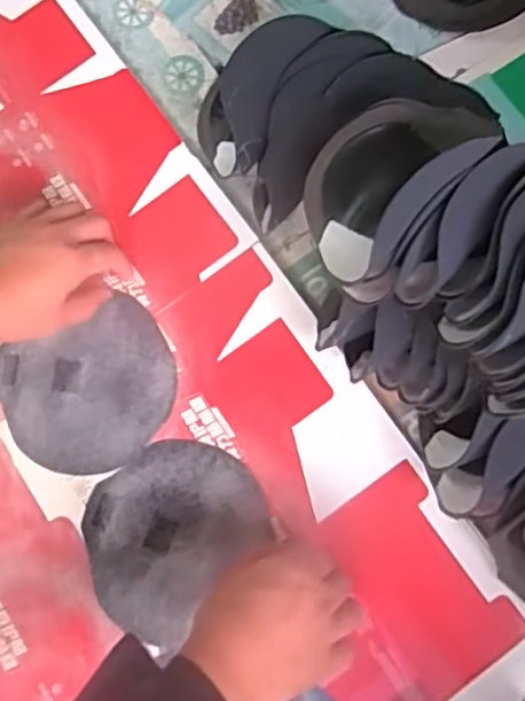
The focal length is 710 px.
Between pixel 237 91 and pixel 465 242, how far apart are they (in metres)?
0.212

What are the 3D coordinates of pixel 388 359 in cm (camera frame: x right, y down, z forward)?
(9.5, 0.5, 56.3)

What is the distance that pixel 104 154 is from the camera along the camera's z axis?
61.6cm

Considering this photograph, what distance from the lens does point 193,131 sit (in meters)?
0.633

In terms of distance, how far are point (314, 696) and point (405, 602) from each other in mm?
99

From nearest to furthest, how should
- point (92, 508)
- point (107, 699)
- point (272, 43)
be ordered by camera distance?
point (107, 699)
point (272, 43)
point (92, 508)

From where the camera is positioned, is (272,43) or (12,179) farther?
(12,179)

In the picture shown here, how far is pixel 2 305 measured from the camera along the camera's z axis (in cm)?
49.4

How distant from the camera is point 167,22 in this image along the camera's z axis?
25.10 inches

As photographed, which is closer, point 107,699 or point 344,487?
point 107,699

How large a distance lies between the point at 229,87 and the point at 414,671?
1.552 ft

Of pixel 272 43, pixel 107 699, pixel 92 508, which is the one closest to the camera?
pixel 107 699

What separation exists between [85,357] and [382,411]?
0.828 ft

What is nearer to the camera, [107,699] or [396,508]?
[107,699]

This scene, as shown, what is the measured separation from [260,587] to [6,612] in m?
0.223

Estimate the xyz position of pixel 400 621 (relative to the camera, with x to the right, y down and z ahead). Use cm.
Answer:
(10.6, 20.7, 60.8)

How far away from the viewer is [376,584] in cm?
61.1

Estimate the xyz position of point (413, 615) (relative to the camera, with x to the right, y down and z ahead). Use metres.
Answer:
(0.115, 0.202, 0.608)

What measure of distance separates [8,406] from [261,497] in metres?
0.223

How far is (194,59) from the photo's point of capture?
637 mm

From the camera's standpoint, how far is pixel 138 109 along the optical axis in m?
0.619

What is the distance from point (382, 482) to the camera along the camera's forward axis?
24.06 inches

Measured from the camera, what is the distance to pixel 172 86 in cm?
63.4
